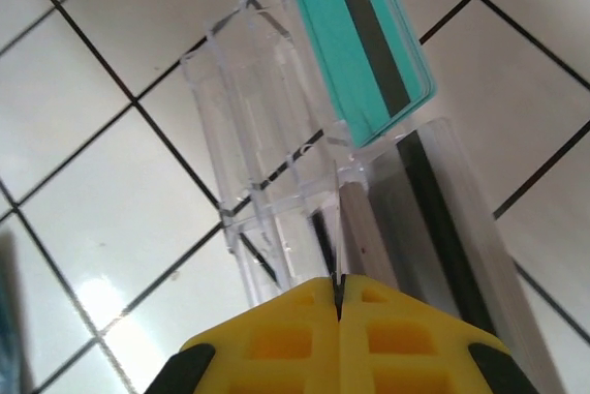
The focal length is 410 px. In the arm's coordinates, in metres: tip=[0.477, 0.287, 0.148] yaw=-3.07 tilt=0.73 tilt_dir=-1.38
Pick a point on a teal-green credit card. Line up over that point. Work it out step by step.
Teal-green credit card: pixel (375, 71)
Where the gripper would land: (365, 278)
Gap right in the picture: about 0.011 m
Gap up in the picture: about 0.070 m
Picture right, in the arm's axes = (cos(yaw), sin(yaw)) = (cos(-3.07), sin(-3.07)) = (-0.997, -0.072)
Picture up, in the arm's axes = (-sin(yaw), cos(yaw)) = (0.072, -0.997)
Move = gap right * picture right + gap up * picture up = 0.011 * (-0.997, -0.072) + 0.070 * (0.072, -0.997) = (-0.006, -0.071) m
New position = tip + move = (0.477, 0.287) + (-0.006, -0.071) = (0.471, 0.216) m
Length of the move = sqrt((-0.006)^2 + (-0.071)^2) = 0.071 m
Already lined up (within 0.02 m)? 0.071 >= 0.02, so no
